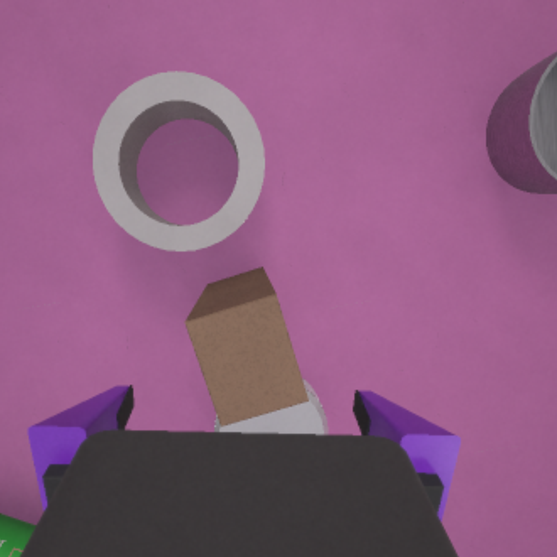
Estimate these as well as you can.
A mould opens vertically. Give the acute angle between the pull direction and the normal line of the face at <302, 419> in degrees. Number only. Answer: 0
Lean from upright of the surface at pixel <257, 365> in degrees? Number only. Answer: 90
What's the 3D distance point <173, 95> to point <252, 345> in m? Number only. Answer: 0.17
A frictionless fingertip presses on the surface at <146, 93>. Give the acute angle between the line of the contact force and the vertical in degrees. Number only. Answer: 0
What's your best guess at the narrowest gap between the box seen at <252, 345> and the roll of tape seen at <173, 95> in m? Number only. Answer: 0.03
